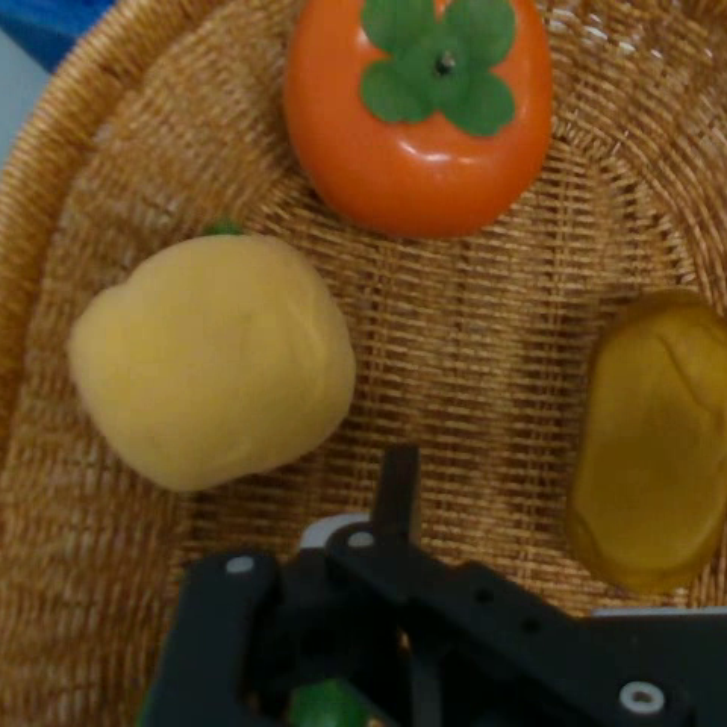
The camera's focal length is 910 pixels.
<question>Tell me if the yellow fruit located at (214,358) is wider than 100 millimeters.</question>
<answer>No</answer>
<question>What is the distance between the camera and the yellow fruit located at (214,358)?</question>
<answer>Around 0.251 meters</answer>
